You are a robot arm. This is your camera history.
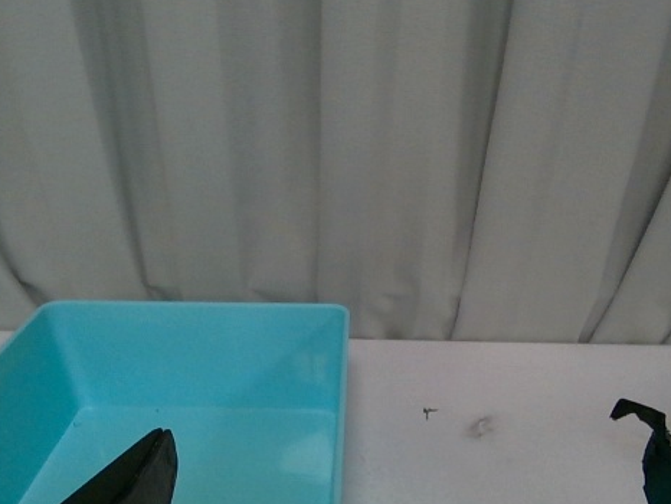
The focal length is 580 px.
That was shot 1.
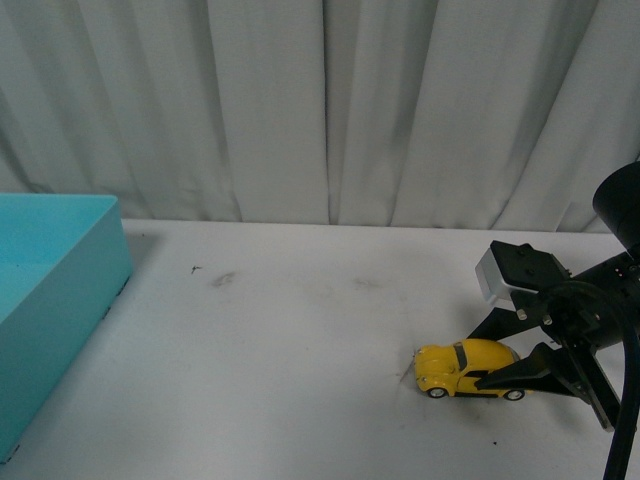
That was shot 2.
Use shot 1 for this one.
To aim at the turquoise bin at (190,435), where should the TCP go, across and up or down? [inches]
5 to the left, 10 down
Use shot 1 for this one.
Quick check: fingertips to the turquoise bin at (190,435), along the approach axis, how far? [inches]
11
